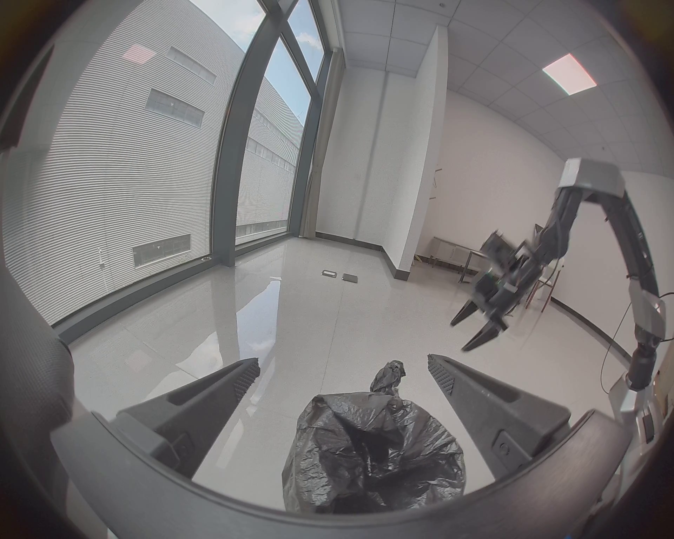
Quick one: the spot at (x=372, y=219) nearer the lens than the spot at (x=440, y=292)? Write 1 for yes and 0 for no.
0
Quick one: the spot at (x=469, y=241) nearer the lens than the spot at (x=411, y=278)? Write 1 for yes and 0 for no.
0
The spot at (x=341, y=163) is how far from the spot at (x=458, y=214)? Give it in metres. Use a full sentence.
distance from the spot at (x=458, y=214) to the spot at (x=341, y=163) is roughly 1.92 m
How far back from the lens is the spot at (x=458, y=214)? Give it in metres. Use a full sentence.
Looking through the camera, the spot at (x=458, y=214) is about 2.39 m away.
